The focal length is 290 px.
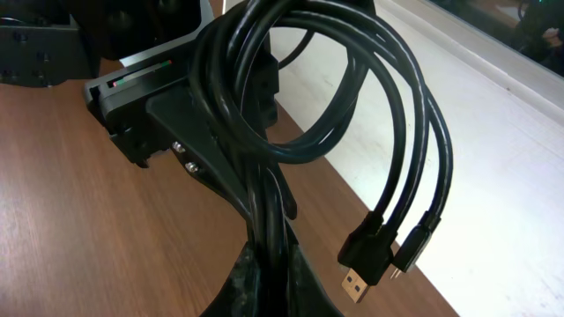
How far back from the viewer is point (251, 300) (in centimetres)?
5.9

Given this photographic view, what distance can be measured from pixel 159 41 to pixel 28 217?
1.751 ft

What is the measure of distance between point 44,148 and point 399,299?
0.759 metres

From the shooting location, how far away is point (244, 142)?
104 millimetres

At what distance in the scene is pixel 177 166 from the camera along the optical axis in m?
0.617

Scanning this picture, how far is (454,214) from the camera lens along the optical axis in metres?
0.495

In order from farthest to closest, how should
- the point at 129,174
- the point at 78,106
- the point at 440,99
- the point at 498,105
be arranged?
1. the point at 78,106
2. the point at 129,174
3. the point at 440,99
4. the point at 498,105

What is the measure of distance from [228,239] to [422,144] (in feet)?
1.534

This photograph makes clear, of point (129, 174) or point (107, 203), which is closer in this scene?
point (107, 203)

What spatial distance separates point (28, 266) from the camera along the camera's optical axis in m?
0.438

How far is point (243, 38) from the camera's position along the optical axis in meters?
0.109

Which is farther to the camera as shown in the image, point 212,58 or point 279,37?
point 279,37

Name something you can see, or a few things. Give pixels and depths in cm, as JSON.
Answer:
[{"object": "flat plug", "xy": [358, 283], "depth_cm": 14.7}, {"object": "smaller plug", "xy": [407, 258], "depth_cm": 13.2}]

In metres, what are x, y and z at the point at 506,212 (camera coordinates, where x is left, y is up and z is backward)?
(-0.341, -0.083, -0.426)

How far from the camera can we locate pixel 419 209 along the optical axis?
0.548 m

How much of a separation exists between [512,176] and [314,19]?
1.436 feet

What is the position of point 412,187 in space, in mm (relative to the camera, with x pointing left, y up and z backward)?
(-65, -15, -138)

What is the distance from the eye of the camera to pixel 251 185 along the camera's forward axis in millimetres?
105
